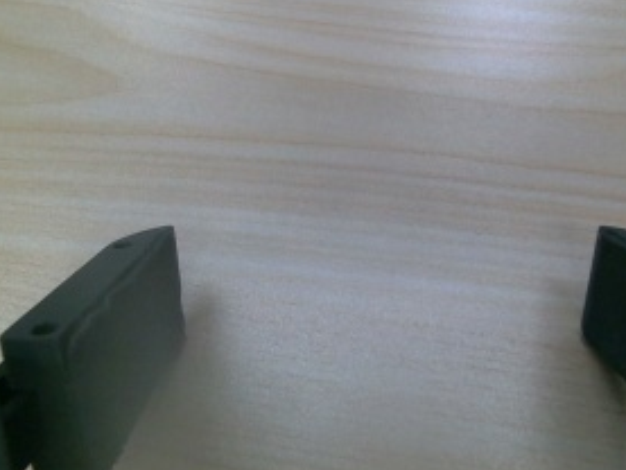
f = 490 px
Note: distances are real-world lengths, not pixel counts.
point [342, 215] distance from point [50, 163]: 0.075 m
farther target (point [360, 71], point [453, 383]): point [360, 71]
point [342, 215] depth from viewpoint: 0.117 m
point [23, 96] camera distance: 0.137 m
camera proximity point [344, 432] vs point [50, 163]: point [344, 432]
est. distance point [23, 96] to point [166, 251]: 0.085 m
